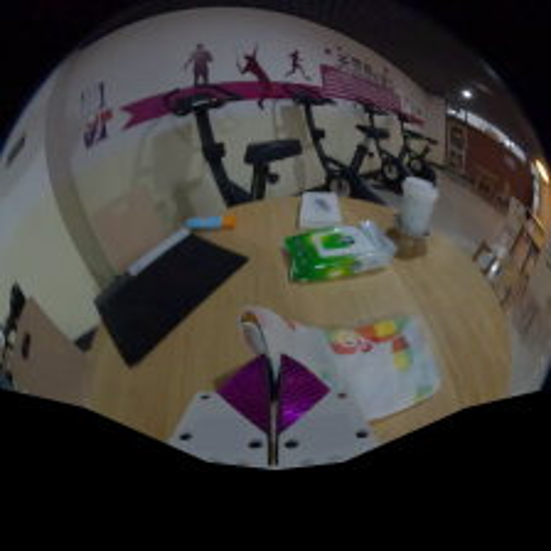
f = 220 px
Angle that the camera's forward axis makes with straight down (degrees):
48
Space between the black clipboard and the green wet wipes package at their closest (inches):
3
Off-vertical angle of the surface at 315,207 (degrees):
88
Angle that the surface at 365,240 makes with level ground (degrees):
4
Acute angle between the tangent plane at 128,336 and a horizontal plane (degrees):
3
